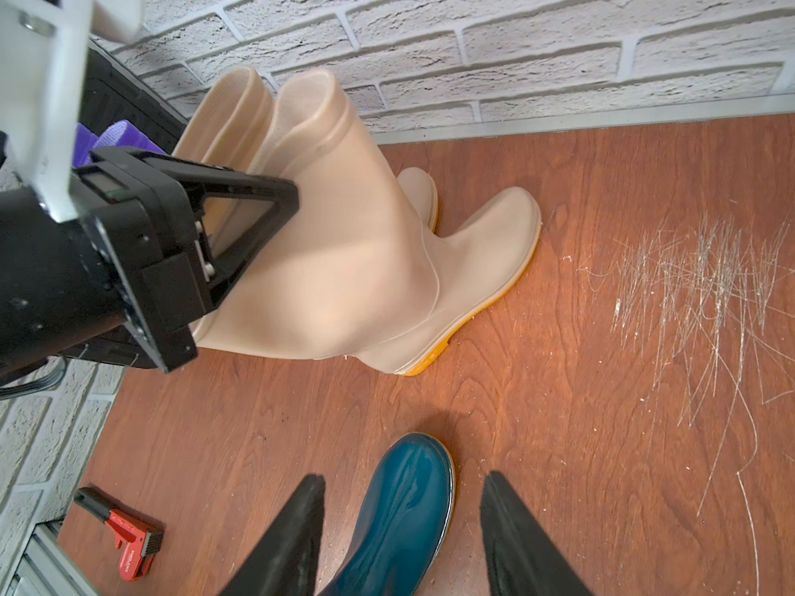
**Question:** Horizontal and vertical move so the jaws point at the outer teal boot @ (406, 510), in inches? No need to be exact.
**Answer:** right 0 inches, then down 9 inches

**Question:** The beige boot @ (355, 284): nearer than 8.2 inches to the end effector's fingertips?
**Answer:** yes

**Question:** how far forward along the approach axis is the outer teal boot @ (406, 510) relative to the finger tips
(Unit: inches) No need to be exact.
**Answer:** 6 inches

